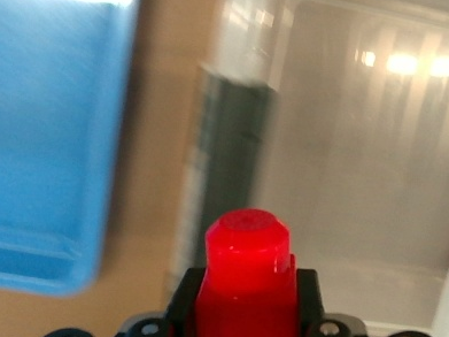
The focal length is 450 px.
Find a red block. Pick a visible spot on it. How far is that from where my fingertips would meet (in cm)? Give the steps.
Where the fingertips would meet: pixel (250, 312), depth ~ 16.4 cm
Red block: pixel (244, 295), depth ~ 12.9 cm
Ahead = object depth - fingertip depth = 12.9 - 16.4 = -3.5 cm
Right of the fingertips ~ 0.0 cm
Down from the fingertips ~ -1.8 cm
Straight-line distance = sqrt(ahead**2 + right**2 + down**2) = sqrt((-3.5)**2 + 0.0**2 + (-1.8)**2) = 3.9 cm
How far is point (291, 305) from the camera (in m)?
0.131
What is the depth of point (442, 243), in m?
0.443
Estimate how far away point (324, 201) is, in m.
0.422
